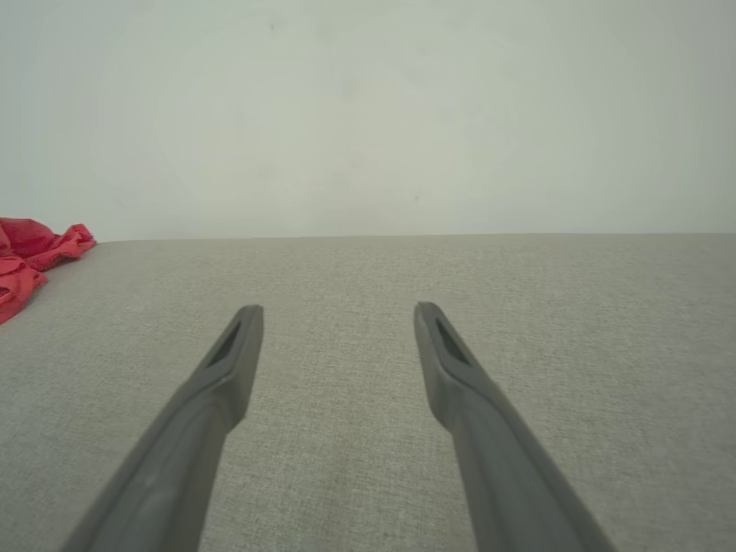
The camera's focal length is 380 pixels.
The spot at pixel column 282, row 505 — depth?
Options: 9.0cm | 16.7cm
16.7cm

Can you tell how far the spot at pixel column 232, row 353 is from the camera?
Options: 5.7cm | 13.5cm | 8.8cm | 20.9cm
8.8cm

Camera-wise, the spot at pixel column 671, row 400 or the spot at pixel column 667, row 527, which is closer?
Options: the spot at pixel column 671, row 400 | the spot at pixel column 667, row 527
the spot at pixel column 667, row 527

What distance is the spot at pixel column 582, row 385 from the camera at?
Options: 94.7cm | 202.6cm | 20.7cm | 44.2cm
20.7cm

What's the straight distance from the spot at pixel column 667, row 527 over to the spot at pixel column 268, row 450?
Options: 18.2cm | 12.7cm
18.2cm

